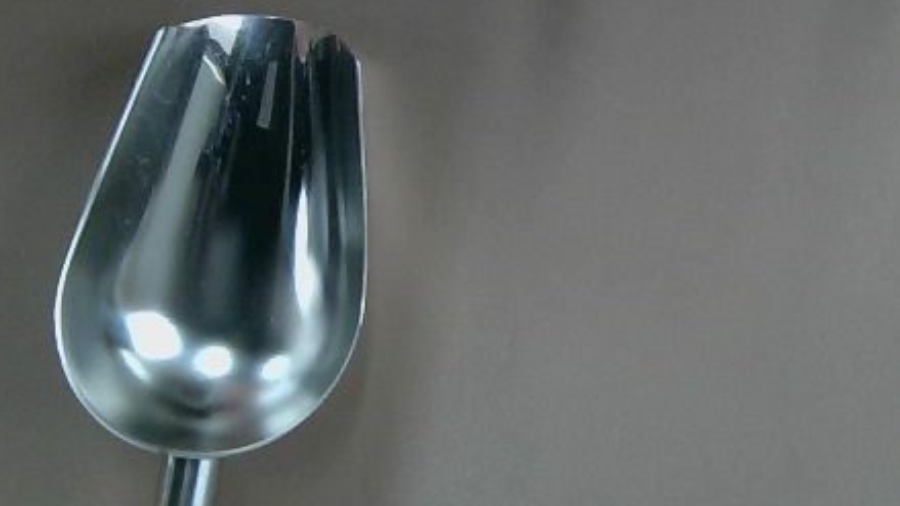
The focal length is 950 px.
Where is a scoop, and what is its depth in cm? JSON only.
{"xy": [220, 291], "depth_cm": 31.3}
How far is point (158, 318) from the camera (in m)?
0.31
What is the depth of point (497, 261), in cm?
34.0
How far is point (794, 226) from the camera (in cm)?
34.1
